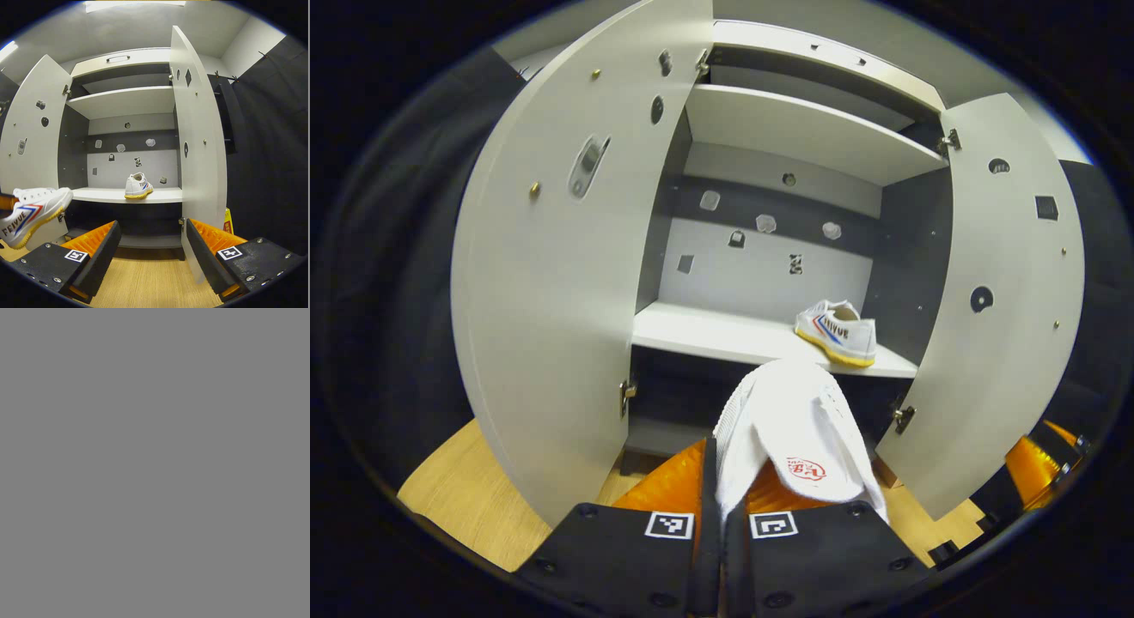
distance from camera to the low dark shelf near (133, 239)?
~40.4 centimetres.
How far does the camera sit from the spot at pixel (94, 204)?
~65.3 centimetres.
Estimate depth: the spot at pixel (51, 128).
~41.1 centimetres.
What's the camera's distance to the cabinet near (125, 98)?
~54.7 centimetres.
